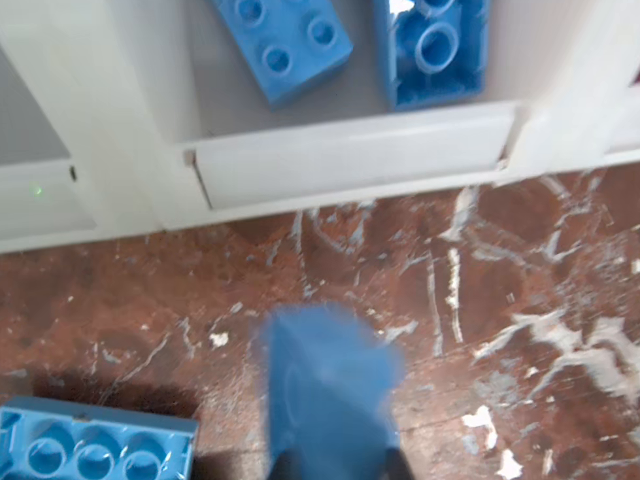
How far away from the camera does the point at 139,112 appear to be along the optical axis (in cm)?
9.9

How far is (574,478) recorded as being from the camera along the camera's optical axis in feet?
0.595

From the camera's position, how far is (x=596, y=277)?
17.5cm

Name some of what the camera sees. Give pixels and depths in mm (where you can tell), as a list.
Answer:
- blue lego (327,373)
- containers (353,161): 124 mm

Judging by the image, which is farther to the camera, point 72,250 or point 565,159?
point 72,250

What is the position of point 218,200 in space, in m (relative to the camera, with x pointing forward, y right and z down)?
(0.127, -0.028, -0.011)

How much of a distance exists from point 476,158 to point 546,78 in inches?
1.08

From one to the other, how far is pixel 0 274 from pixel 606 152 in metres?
0.209

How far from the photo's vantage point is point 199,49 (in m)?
0.153

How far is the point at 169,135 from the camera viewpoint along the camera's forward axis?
0.112 m

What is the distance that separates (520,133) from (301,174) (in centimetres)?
6.3

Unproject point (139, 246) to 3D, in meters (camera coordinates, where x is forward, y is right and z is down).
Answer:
(0.164, -0.065, 0.002)

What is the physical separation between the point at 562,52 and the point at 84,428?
18.6 cm

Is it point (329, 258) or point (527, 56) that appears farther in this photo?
point (329, 258)

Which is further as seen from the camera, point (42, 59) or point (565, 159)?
point (565, 159)

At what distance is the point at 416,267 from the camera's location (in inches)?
6.70

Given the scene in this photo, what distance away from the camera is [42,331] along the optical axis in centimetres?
16.5

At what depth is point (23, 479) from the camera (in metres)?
0.161
